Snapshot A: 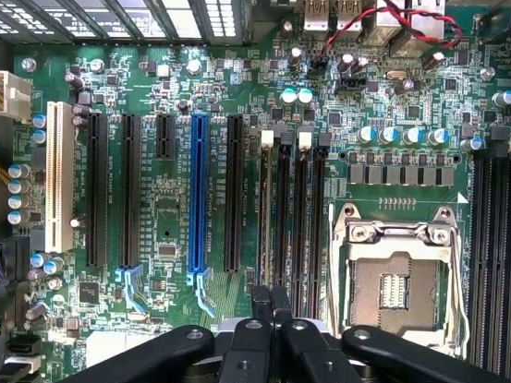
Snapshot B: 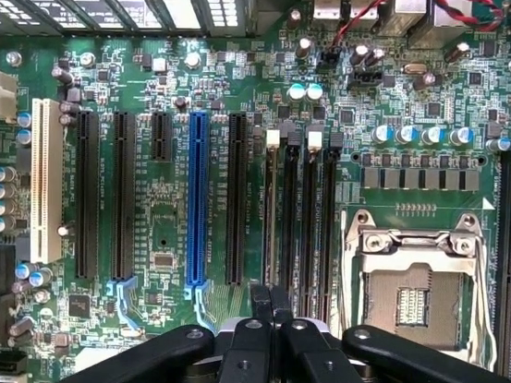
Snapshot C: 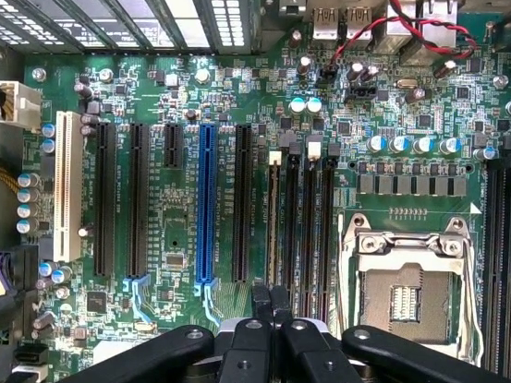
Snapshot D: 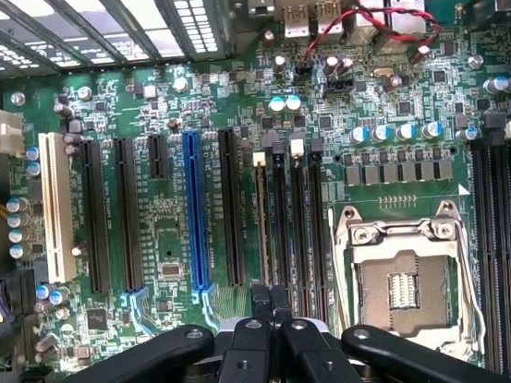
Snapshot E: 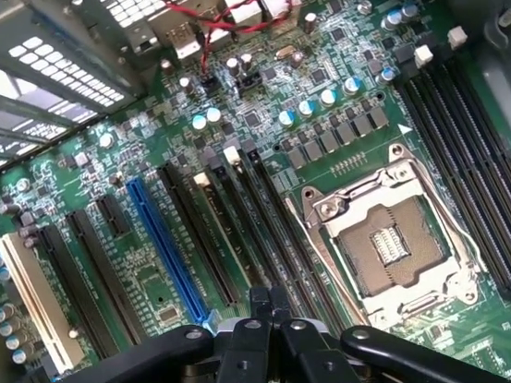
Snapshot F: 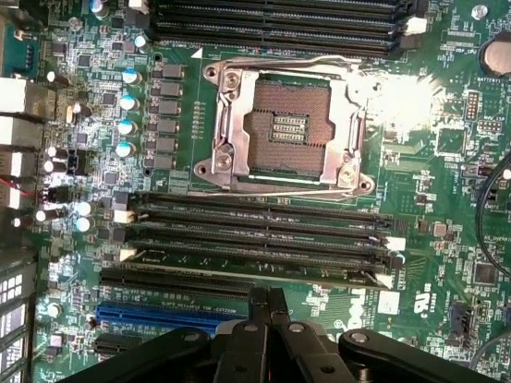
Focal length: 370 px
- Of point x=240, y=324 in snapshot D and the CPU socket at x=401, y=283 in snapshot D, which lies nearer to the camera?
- point x=240, y=324 in snapshot D
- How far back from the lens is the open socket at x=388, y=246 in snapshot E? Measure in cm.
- 21.1 centimeters
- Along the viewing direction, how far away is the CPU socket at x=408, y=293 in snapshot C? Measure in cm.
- 21.0 centimeters
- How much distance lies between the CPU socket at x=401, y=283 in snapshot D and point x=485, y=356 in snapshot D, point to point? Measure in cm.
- 6.3 centimeters
